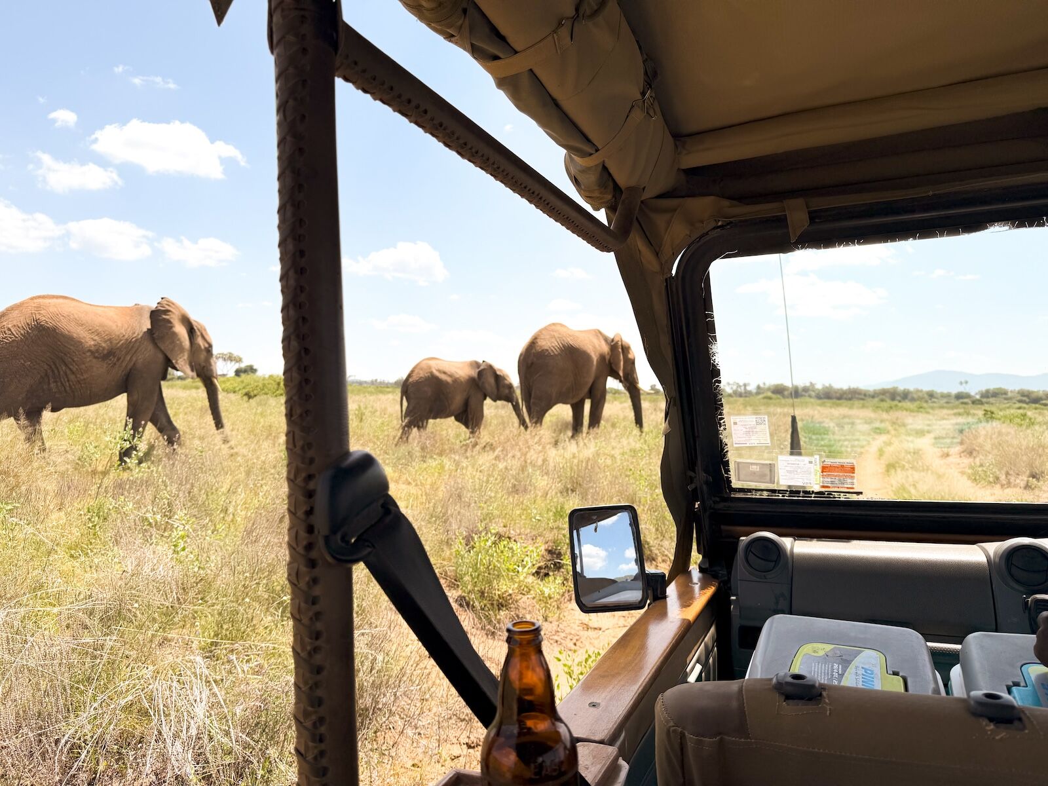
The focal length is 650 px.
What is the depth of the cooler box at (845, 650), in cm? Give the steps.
Edges: (750, 659), (940, 677)
True span ≈ 37.7 cm
Span in the image = √((940 - 750)² + (677 - 659)²) = 191 px
Depth = focal length × true span / span in the image = 650 × 37.7 / 191 = 128.3 cm
